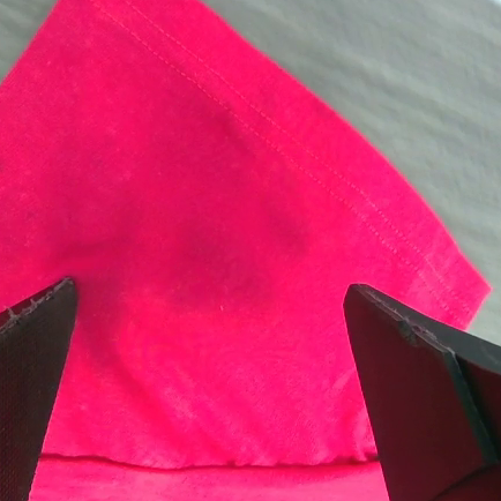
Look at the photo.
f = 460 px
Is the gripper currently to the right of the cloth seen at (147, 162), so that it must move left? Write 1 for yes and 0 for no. 1
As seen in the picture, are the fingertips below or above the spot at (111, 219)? In the picture, the fingertips are below the spot at (111, 219).
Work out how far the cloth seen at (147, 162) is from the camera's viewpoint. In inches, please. 6.0 inches from the camera.
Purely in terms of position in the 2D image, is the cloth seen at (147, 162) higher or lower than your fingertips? The cloth seen at (147, 162) is higher in the 2D image.
